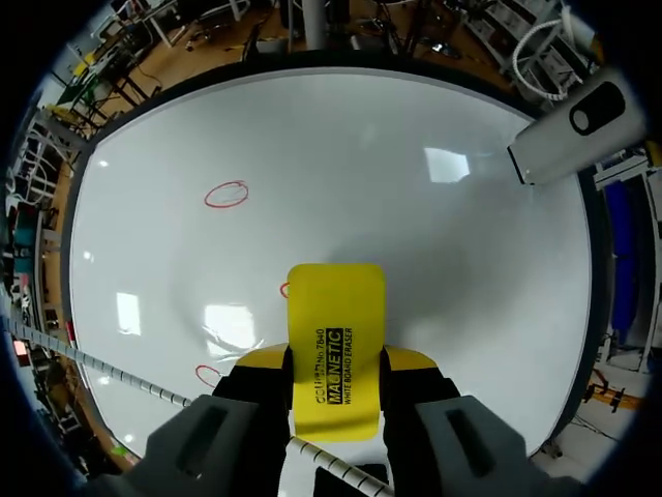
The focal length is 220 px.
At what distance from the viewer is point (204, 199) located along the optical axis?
16.2cm

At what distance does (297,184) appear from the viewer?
163mm

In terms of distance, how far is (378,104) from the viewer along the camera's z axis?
0.172 m

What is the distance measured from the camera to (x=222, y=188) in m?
0.163

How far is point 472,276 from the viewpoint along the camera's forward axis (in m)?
0.158

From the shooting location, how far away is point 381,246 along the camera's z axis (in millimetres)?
159

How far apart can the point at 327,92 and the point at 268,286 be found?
0.619ft

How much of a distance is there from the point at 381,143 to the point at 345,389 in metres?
0.181

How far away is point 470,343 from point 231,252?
0.214 metres

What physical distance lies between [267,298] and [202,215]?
0.092 meters

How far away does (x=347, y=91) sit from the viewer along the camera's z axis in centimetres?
17.4

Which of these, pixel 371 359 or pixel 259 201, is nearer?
pixel 371 359

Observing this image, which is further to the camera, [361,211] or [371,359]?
[361,211]

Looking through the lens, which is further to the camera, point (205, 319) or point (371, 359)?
point (205, 319)

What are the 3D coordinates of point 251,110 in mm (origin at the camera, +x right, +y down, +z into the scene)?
(-84, -142, 171)

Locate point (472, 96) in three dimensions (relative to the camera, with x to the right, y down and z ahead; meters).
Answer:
(0.169, -0.195, 0.179)

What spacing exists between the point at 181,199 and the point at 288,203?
0.355 ft

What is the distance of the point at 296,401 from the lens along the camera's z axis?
8.8 cm

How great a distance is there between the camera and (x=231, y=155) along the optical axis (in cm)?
16.6

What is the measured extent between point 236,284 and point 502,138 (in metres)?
0.316

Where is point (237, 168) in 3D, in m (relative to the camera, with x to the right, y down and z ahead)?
(-0.086, -0.073, 0.164)
